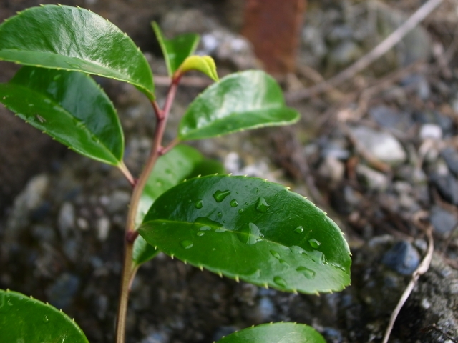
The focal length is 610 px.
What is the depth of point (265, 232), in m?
0.16
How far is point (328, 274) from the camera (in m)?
0.15
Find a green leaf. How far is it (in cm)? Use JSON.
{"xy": [250, 233], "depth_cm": 15.6}
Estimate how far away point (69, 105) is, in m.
0.18
